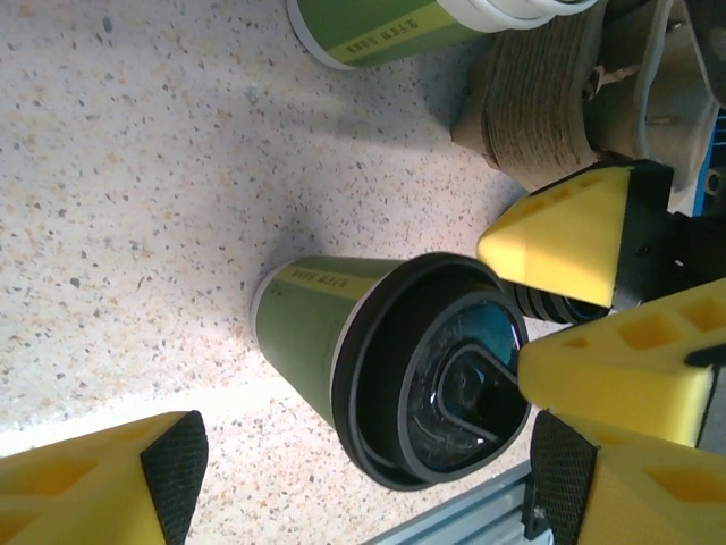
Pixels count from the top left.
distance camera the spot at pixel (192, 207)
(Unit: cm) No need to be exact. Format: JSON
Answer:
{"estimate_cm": 21}
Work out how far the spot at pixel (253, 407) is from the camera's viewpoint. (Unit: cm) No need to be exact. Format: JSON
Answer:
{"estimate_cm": 24}
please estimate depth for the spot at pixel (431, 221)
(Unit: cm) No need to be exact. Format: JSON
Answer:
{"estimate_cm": 30}
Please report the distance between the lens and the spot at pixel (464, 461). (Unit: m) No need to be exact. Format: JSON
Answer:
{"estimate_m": 0.16}
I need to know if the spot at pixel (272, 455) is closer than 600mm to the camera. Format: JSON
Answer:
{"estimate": true}
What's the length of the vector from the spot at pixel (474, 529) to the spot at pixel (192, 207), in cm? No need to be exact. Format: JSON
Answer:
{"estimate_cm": 36}
